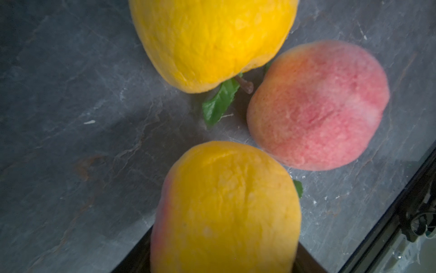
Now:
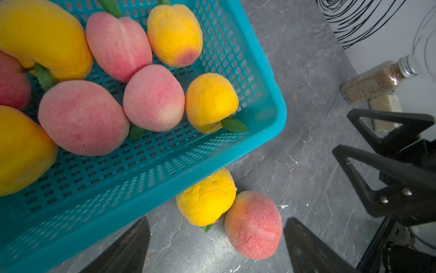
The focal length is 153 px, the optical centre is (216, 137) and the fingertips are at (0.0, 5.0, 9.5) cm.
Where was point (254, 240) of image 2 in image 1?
[337, 121]
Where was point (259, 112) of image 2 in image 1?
out of view
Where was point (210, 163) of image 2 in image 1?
out of view
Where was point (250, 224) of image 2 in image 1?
[330, 85]
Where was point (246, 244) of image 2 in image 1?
[315, 131]
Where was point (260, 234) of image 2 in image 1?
[352, 109]
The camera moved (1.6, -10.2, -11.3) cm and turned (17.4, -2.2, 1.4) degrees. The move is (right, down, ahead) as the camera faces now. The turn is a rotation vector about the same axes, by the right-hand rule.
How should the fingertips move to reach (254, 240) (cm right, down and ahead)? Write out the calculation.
Match in image 1: (337, 121)
Lens distortion: small
With the camera's turn undone = (337, 121) rotated by (-17.4, 2.2, -1.4) degrees = (349, 165)
Disparity in x = 349 - 254 = 95 px
Pixels from centre = 349 - 216 = 133 px
Depth = (focal length * move right - pixels from centre * move ahead) / disparity = (153 * 1.6 - 133 * (-11.3)) / 95 = (244.8 - (-1502.9)) / 95 = 1747.7 / 95 = 18.4 cm
Right of the camera: about 4.5 cm
Down from the camera: about 11.6 cm
Offset = (right, down, depth) - fingertips = (4.5, 11.6, 18.4) - (0.0, 5.0, 9.5) = (4.5, 6.6, 8.9) cm
Between the fingers? no
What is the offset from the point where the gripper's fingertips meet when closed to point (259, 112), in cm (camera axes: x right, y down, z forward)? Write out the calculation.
Match in image 1: out of view, so can't triangulate
Depth: about 20.4 cm
Right of the camera = (x - centre x) * depth / focal length = (259 - 216) * 20.4 / 153 = 5.7 cm
Down from the camera = (y - centre y) * depth / focal length = (112 - 137) * 20.4 / 153 = -3.3 cm
Offset = (right, down, depth) - fingertips = (5.7, -3.3, 20.4) - (0.0, 5.0, 9.5) = (5.7, -8.3, 10.9) cm
Between the fingers? no
